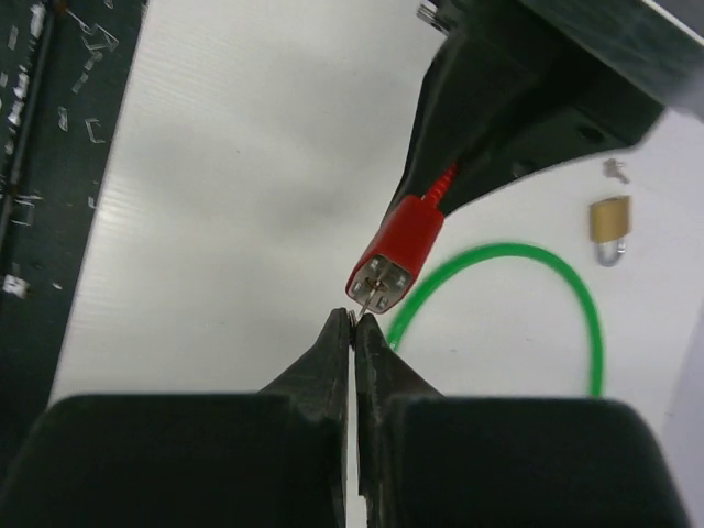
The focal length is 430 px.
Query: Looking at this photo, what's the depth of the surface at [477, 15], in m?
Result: Estimated at 0.101 m.
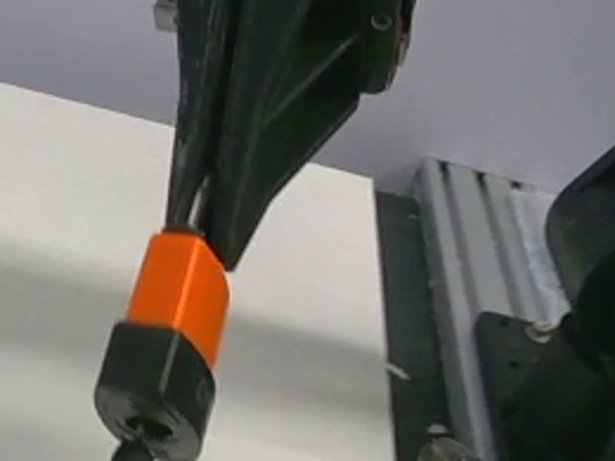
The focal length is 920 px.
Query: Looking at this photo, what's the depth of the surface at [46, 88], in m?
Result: Estimated at 0.712 m.
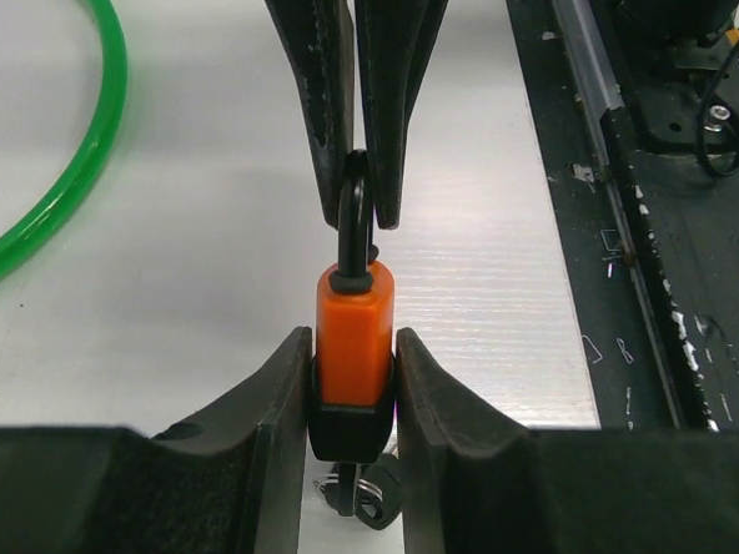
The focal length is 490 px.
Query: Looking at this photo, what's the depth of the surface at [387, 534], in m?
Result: Estimated at 0.169 m.
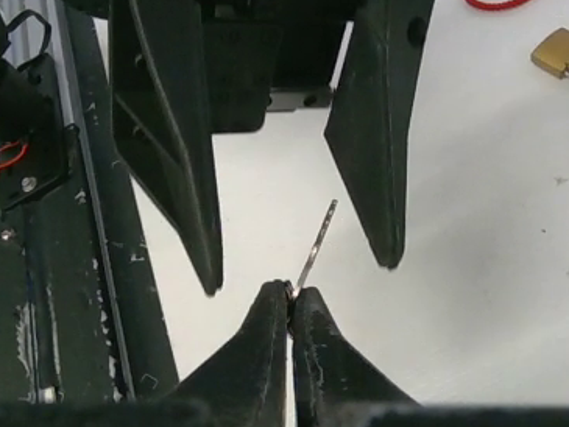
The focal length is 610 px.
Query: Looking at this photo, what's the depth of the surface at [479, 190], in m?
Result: Estimated at 0.377 m.
